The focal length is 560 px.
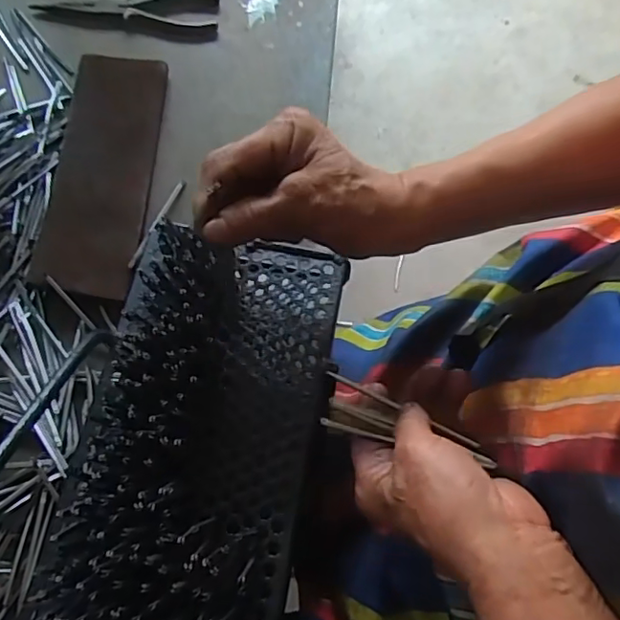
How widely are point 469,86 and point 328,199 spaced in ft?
3.491

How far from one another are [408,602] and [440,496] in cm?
20.9

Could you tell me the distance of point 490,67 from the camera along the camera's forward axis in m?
1.233

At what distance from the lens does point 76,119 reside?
52.5 centimetres

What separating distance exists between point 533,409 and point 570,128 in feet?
0.515

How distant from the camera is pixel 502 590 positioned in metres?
0.236

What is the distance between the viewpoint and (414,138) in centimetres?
115.9

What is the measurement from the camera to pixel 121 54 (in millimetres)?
571

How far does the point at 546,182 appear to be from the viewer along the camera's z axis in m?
0.311

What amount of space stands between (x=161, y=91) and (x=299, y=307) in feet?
0.994

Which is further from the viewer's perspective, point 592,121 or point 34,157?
point 34,157

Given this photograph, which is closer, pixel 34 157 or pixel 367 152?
pixel 34 157

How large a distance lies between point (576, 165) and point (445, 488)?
189mm

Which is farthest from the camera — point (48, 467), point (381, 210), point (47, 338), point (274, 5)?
point (274, 5)

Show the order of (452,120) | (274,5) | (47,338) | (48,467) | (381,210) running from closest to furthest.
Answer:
(381,210)
(48,467)
(47,338)
(274,5)
(452,120)

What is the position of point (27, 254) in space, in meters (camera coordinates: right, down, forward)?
(-0.247, -0.048, 0.485)

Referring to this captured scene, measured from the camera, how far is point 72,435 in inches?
16.80

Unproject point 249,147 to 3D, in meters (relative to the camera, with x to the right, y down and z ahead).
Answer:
(-0.033, -0.087, 0.298)

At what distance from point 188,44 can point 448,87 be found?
0.784 metres

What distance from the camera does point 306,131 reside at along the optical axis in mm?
299

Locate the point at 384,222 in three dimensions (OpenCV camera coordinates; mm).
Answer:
(41, -48, 308)

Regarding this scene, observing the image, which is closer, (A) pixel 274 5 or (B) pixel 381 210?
(B) pixel 381 210

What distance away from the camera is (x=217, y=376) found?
0.375 metres
